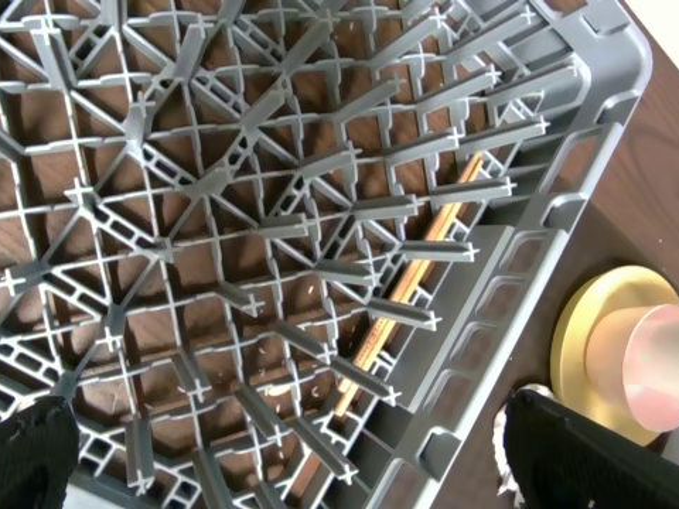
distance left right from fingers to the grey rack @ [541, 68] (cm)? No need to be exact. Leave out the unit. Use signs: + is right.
22

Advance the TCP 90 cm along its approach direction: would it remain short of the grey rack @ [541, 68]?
no

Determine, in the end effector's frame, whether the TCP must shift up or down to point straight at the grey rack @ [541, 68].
up

